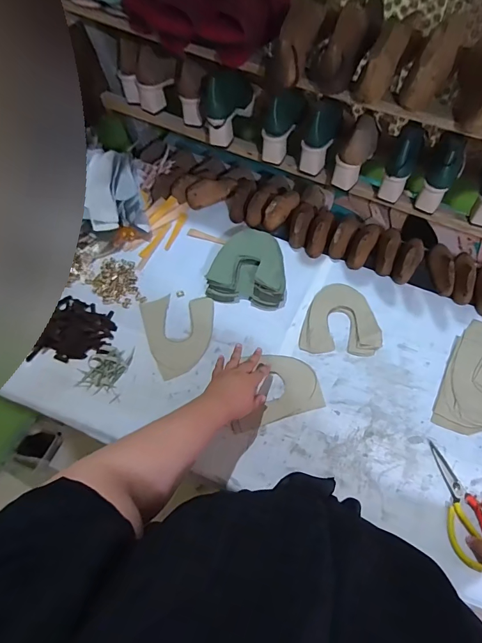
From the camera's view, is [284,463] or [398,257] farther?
[398,257]

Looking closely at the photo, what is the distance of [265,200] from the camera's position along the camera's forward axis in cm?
94.8

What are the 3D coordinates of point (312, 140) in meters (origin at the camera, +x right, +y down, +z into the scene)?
(0.160, -0.382, 0.825)

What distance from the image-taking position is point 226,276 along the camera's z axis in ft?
2.811

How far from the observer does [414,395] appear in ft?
2.250

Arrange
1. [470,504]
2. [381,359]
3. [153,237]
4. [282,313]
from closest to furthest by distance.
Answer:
1. [470,504]
2. [381,359]
3. [282,313]
4. [153,237]

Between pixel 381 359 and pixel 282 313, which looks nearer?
pixel 381 359

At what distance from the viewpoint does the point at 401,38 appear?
2.150ft

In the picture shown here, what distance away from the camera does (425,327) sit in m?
0.762

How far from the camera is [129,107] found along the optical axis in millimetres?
1067

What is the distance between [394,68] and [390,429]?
25.56 inches

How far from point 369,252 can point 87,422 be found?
2.341 feet

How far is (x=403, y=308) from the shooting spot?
79.0 cm

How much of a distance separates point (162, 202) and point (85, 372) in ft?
1.524

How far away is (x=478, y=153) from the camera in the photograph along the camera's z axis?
94.0cm

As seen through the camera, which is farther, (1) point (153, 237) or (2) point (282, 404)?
(1) point (153, 237)

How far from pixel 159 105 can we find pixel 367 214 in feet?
2.084

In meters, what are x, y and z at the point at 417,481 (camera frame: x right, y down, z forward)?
(0.321, 0.293, 0.605)

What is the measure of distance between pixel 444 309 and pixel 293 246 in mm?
383

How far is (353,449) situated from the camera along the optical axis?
0.647 metres

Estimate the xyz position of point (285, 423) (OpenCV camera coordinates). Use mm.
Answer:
(88, 201, 691)

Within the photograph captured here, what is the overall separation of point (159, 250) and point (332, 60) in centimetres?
53.5

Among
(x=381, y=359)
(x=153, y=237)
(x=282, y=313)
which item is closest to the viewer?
(x=381, y=359)
